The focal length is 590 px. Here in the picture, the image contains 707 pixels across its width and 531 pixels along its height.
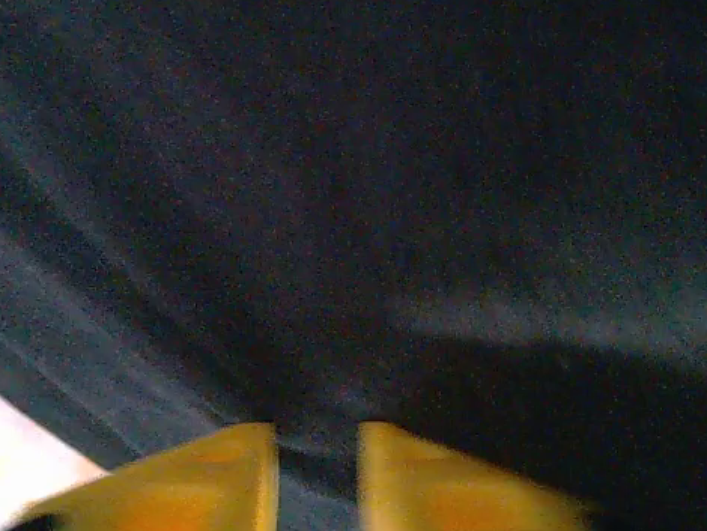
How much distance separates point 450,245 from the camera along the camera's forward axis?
0.232ft

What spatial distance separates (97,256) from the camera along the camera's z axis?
11.2cm

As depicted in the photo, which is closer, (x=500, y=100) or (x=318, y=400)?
(x=500, y=100)

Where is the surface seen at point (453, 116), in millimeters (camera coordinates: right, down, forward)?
(11, -16, 62)

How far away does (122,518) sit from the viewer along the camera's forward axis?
0.216ft

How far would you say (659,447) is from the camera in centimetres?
6.9

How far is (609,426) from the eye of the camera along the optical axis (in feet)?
0.231

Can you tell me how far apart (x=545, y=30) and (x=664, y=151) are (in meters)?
0.015

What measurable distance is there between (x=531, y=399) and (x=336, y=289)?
1.12 inches

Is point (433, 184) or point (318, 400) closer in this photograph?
point (433, 184)

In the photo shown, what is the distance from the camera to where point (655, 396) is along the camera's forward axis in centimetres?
6.5

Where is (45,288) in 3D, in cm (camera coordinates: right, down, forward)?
(-7.0, 0.5, 13.1)

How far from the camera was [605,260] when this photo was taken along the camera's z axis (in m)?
0.062

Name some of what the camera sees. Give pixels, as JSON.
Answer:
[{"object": "black cloth", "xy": [357, 98]}]

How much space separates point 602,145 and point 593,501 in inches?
1.95

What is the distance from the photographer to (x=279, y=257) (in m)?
0.085

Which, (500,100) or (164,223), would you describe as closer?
(500,100)
